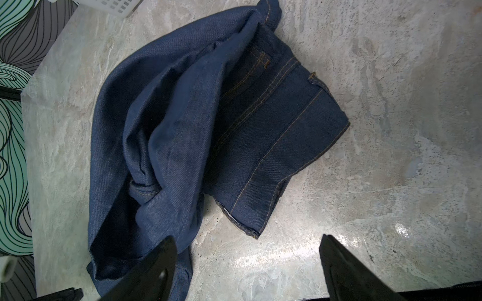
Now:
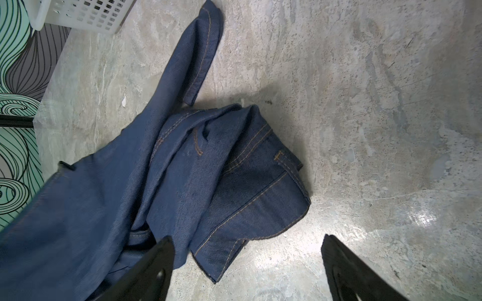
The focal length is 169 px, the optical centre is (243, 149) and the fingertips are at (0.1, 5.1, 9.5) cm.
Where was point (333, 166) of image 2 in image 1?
[325, 161]
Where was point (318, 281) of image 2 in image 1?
[302, 264]
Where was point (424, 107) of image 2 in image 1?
[404, 116]
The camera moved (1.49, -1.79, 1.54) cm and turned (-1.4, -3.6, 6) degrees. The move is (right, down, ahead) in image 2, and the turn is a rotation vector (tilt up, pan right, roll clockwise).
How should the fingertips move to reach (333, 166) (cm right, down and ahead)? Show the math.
Match in image 1: (325, 161)
Lens distortion: small
With the camera's turn undone = (325, 161) rotated by (1.4, 3.6, -6) degrees = (339, 148)
Disparity in y = 148 − 166 = -18 px
Pixels from centre = 148 − 149 = -1 px
Depth = (focal length × move down − pixels from centre × move ahead) ÷ disparity = (169 × (-1.79) − (-1) × 1.54) ÷ (-18) = (-302.51 − (-1.54)) ÷ (-18) = -300.97 ÷ (-18) = 16.7 cm
Right of the camera = (x − centre x) × depth ÷ focal length = (333 − 243) × 16.7 ÷ 169 = 8.9 cm
Down from the camera = (y − centre y) × depth ÷ focal length = (166 − 149) × 16.7 ÷ 169 = 1.7 cm
Offset = (right, down, depth) − fingertips = (8.9, 1.7, 16.7) − (0.1, 5.1, 9.5) = (8.8, -3.4, 7.2) cm
Between the fingers? no
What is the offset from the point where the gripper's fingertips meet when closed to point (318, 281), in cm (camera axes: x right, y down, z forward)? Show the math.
Match in image 1: (302, 264)
Lens distortion: small
With the camera's turn undone = (302, 264) rotated by (1.4, 3.6, -6) degrees = (325, 254)
Disparity in y = 254 − 281 = -27 px
Pixels from centre = 254 − 149 = 105 px
Depth = (focal length × move down − pixels from centre × move ahead) ÷ disparity = (169 × (-1.79) − 105 × 1.54) ÷ (-27) = (-302.51 − 161.7) ÷ (-27) = -464.21 ÷ (-27) = 17.2 cm
Right of the camera ≈ 7.6 cm
Down from the camera ≈ 12.6 cm
Offset = (right, down, depth) − fingertips = (7.6, 12.6, 17.2) − (0.1, 5.1, 9.5) = (7.5, 7.5, 7.7) cm
Between the fingers? no
